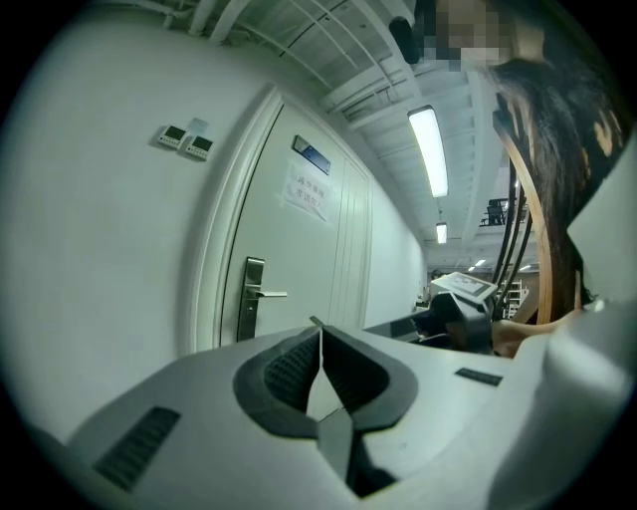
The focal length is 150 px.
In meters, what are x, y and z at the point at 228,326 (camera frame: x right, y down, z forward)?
(-0.329, 0.261, 0.464)

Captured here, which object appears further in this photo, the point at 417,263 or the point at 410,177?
the point at 417,263

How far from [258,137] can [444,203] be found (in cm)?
300.6

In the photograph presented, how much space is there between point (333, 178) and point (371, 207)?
1.600 feet

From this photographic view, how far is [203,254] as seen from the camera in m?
0.40

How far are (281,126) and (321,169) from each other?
0.34m

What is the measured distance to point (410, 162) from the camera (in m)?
1.56

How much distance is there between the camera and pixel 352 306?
103.0cm

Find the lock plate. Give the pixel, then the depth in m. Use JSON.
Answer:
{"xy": [252, 298], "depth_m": 0.527}

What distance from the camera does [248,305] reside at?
0.52m

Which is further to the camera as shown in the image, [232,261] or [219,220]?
[232,261]

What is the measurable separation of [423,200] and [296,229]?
8.688 ft

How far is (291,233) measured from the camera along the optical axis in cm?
67.7

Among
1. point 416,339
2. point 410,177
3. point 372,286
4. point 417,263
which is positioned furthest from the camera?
point 417,263

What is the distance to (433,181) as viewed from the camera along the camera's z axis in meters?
1.33

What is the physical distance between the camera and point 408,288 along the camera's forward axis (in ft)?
7.48

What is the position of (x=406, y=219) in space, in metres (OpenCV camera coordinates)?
(1.481, -0.589, 2.323)

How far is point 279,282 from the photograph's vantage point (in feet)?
2.05
